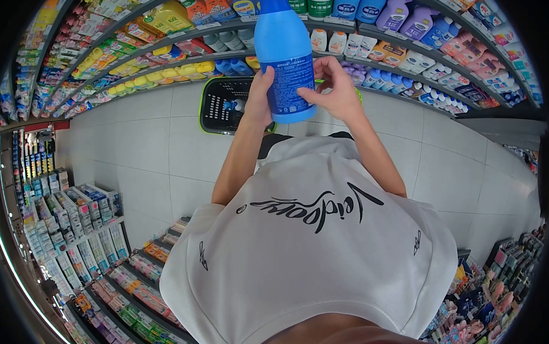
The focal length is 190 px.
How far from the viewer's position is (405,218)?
20.4 cm

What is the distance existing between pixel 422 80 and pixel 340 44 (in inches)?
25.85

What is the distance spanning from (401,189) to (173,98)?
6.543 ft

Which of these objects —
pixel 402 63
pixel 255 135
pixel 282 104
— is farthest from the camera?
pixel 402 63

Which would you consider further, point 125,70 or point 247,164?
point 125,70

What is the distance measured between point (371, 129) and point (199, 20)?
78.8cm

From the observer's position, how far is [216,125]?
4.031 ft

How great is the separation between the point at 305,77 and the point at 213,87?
42.78 inches

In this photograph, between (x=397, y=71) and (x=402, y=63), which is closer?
(x=402, y=63)

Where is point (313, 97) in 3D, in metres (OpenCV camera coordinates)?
(0.063, -0.120, 0.278)

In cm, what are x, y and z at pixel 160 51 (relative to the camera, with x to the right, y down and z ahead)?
(-68.7, -74.4, 78.5)

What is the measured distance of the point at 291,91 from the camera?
0.931ft

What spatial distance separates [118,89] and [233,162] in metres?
2.175

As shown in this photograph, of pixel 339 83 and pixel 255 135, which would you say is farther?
pixel 255 135

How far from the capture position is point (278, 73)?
0.257 metres

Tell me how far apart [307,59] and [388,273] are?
1.014 ft

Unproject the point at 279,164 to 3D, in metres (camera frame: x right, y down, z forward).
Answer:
(0.012, -0.017, 0.433)

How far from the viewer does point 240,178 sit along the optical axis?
39.7 cm

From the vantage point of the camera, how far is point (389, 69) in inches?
32.68

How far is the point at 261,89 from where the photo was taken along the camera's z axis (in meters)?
0.267

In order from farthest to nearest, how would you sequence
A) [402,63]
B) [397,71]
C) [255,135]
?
[397,71], [402,63], [255,135]

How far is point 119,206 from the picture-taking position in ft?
7.013

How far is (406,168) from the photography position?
142.3 centimetres
